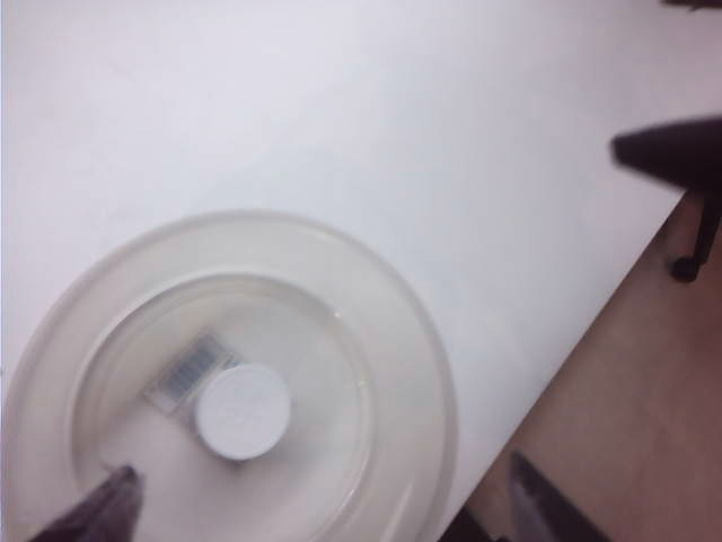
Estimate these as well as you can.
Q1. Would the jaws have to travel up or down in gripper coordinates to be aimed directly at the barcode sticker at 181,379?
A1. Shift down.

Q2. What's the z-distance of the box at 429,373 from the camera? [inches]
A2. 11.3 inches from the camera.

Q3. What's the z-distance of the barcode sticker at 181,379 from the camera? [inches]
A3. 9.4 inches from the camera.

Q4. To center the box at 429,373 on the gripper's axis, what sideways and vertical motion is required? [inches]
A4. It's 1.6 inches to the right and 4.3 inches down.

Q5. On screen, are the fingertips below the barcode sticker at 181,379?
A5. Yes.

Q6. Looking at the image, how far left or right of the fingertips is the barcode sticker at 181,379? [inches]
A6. From here, 3.1 inches to the left.

